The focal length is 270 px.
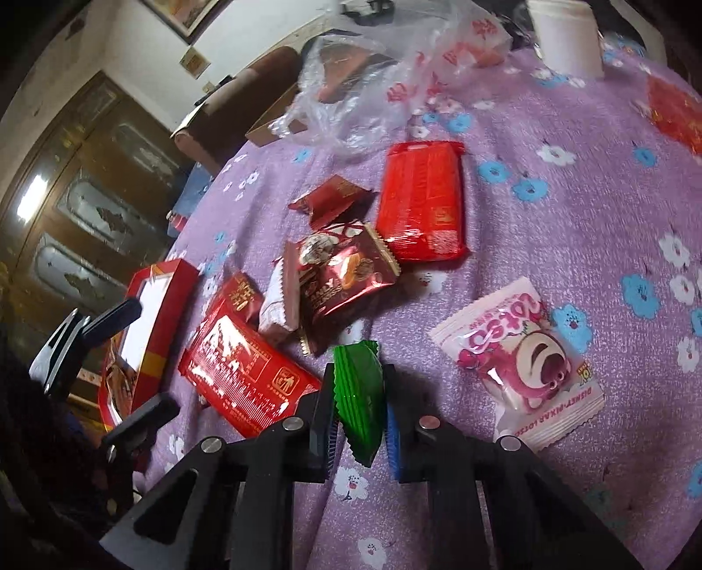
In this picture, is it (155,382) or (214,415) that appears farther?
(155,382)

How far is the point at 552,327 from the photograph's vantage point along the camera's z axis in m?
0.095

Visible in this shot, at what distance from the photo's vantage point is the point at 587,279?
3.77 inches

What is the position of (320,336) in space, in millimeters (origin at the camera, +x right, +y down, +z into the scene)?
(-22, 20, 159)

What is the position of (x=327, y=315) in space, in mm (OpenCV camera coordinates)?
(-16, 7, 150)

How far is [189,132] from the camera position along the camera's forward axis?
913 mm

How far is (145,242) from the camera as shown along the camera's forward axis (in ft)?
7.656

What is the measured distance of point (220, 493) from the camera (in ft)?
0.168

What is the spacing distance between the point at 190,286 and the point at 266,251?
123mm

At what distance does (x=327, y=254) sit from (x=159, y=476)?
28.5 cm

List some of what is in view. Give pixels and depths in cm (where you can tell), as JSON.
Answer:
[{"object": "green packet", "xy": [357, 399], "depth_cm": 8.4}, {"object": "red tray", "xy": [145, 316]}]

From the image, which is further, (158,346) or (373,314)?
(158,346)

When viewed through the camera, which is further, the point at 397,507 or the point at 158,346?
the point at 158,346

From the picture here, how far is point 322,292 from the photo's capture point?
15.9 centimetres

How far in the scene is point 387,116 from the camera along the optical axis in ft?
0.656

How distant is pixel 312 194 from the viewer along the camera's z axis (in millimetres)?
191

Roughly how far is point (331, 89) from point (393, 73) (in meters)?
0.065

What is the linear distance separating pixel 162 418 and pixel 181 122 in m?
3.558
